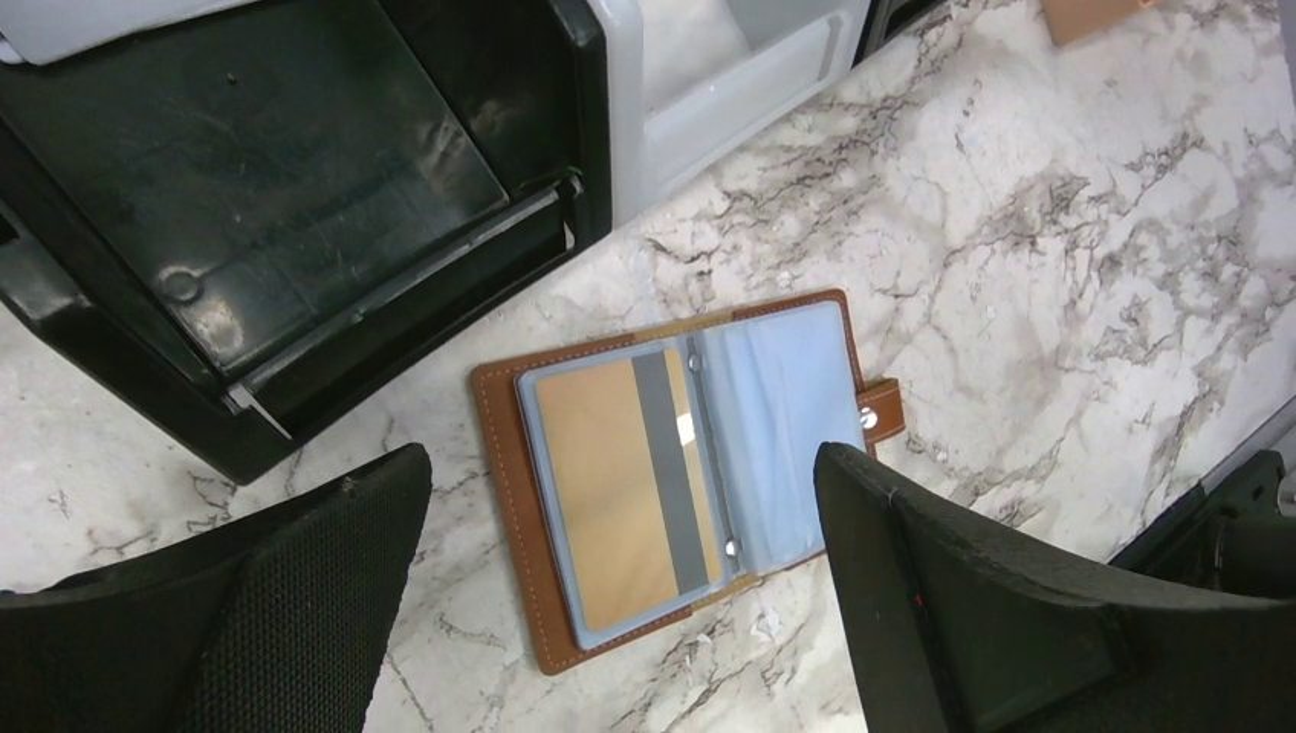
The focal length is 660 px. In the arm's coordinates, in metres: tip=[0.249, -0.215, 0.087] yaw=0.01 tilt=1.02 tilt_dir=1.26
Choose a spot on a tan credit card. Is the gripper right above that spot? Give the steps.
Tan credit card: pixel (622, 426)
Going straight down, the gripper lands at: (528, 445)
Error right in the image ≈ 0.033 m
Error up in the image ≈ 0.007 m
Image right, in the arm's axes = (cos(yaw), sin(yaw)) = (cos(0.01), sin(0.01)) = (1.000, 0.010)
Image up, in the arm's axes = (-sin(yaw), cos(yaw)) = (-0.010, 1.000)
Move = error right * image right + error up * image up = 0.033 * (1.000, 0.010) + 0.007 * (-0.010, 1.000) = (0.033, 0.007) m
Goal = tip + move = (0.249, -0.215) + (0.033, 0.007) = (0.282, -0.208) m
Distance to move = sqrt(0.033^2 + 0.007^2) = 0.034 m
Lined up (within 0.02 m)? 0.034 >= 0.02, so no
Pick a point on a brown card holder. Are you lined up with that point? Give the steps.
Brown card holder: pixel (560, 655)
Going straight down, the gripper lands at: (528, 445)
Error right in the image ≈ 0.013 m
Error up in the image ≈ -0.069 m
Image right, in the arm's axes = (cos(yaw), sin(yaw)) = (cos(0.01), sin(0.01)) = (1.000, 0.010)
Image up, in the arm's axes = (-sin(yaw), cos(yaw)) = (-0.010, 1.000)
Move = error right * image right + error up * image up = 0.013 * (1.000, 0.010) + (-0.069) * (-0.010, 1.000) = (0.014, -0.069) m
Goal = tip + move = (0.249, -0.215) + (0.014, -0.069) = (0.263, -0.284) m
Distance to move = sqrt(0.014^2 + (-0.069)^2) = 0.070 m
Lined up (within 0.02 m)? 0.070 >= 0.02, so no
